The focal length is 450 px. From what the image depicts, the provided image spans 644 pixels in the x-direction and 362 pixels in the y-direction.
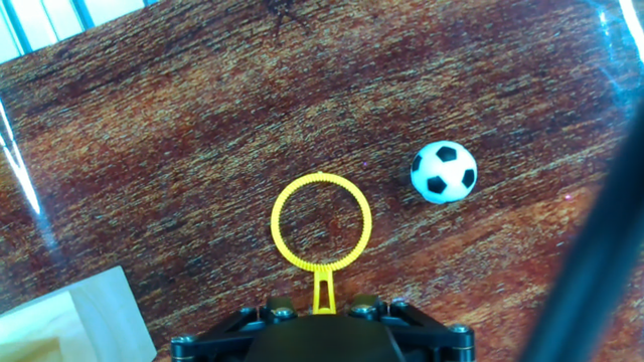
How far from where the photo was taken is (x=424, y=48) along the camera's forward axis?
261 millimetres

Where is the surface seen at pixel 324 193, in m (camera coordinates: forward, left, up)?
(0.265, 0.001, -0.003)

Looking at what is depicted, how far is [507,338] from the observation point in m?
0.27

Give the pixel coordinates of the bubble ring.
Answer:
[321,221]

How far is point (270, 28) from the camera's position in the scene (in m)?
0.26

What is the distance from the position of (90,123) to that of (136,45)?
5.2 cm

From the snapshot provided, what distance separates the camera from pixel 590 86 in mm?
264

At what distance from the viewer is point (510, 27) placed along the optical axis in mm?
261

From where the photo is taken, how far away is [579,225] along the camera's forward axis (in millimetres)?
267

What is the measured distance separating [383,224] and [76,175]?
179mm

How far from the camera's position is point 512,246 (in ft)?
0.88

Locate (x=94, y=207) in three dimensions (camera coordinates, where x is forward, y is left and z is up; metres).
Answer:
(0.263, 0.133, -0.011)

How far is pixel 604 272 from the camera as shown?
0.27 m

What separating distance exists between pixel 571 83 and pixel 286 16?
16.8cm

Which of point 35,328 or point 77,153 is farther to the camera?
point 77,153

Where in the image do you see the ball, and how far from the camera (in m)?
(444, 172), 0.232 m

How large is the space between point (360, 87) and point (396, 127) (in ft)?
0.10
